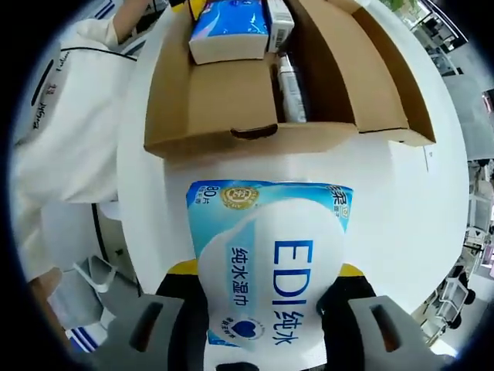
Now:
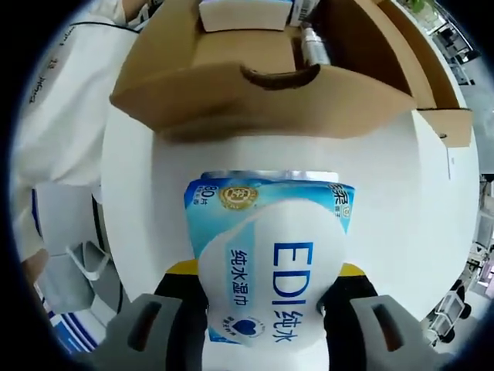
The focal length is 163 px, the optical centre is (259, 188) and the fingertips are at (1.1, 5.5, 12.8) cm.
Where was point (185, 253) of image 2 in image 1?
[191, 253]
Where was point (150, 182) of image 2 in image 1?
[165, 198]
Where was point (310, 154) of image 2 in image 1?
[293, 166]
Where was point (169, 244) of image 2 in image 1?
[178, 247]
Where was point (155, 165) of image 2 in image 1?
[167, 184]
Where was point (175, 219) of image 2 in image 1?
[184, 225]
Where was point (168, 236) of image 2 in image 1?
[177, 241]
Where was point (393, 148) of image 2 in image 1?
[366, 153]
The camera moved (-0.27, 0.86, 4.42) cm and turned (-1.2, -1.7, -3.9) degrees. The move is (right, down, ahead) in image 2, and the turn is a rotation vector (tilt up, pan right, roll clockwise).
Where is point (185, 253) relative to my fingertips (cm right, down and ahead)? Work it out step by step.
Same point in image 1: (191, 253)
Lens distortion: too large to triangulate
Depth by eye ≈ 13.8 cm
Right of the camera ≈ -7.2 cm
Down from the camera ≈ 6.3 cm
Offset = (right, down, depth) - fingertips = (-7.2, 6.3, 13.8) - (1.1, 5.5, 12.8) = (-8.3, 0.8, 1.0) cm
If I closed now, would that point be between the fingertips? no
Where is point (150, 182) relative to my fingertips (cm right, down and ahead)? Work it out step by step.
Same point in image 1: (165, 198)
Lens distortion: too large to triangulate
Depth by eye ≈ 13.5 cm
Right of the camera ≈ -10.8 cm
Down from the camera ≈ -0.6 cm
Offset = (right, down, depth) - fingertips = (-10.8, -0.6, 13.5) - (1.1, 5.5, 12.8) = (-11.9, -6.1, 0.7) cm
If I closed now, would that point be between the fingertips? no
